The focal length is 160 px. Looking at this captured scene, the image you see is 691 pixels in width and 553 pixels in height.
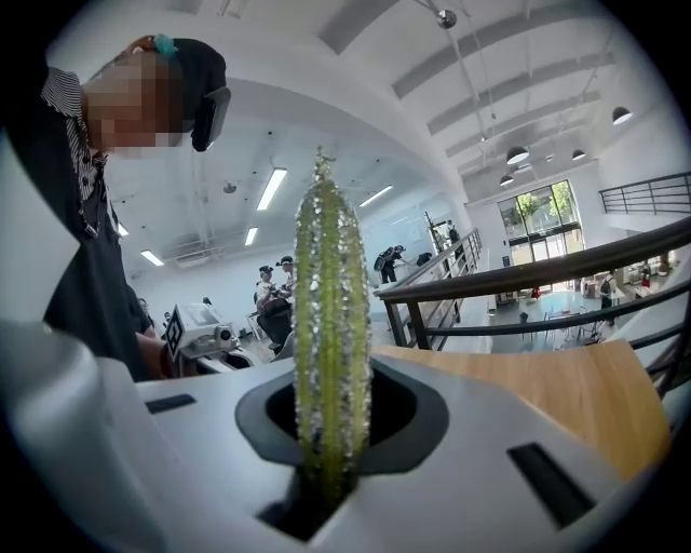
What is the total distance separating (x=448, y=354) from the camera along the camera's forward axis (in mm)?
540
